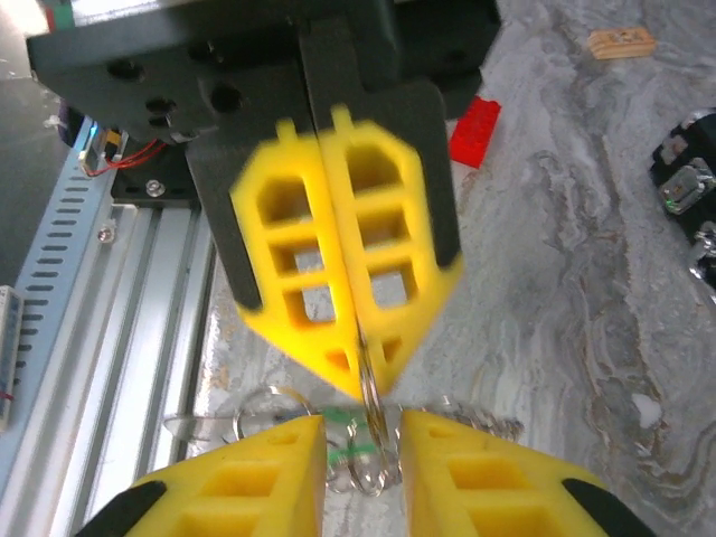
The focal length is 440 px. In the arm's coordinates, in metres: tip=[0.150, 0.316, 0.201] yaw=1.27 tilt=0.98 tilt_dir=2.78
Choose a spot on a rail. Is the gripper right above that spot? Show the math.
Rail: at (135, 281)
Going straight down, the gripper lands at: (338, 492)
Offset right in the picture ≈ -0.145 m
Offset up in the picture ≈ 0.137 m
Picture right, in the arm's axes = (cos(yaw), sin(yaw)) = (cos(1.27), sin(1.27)) = (0.296, 0.955)
Picture up, in the arm's axes = (-sin(yaw), cos(yaw)) = (-0.955, 0.296)
Move = offset right × picture right + offset up × picture up = -0.145 × (0.296, 0.955) + 0.137 × (-0.955, 0.296) = (-0.174, -0.098) m
New position = tip + move = (0.150, 0.316) + (-0.174, -0.098) = (-0.024, 0.218) m
Distance to move = √((-0.174)² + (-0.098)²) = 0.200 m
Lined up (within 0.02 m)? 0.200 ≥ 0.02, so no
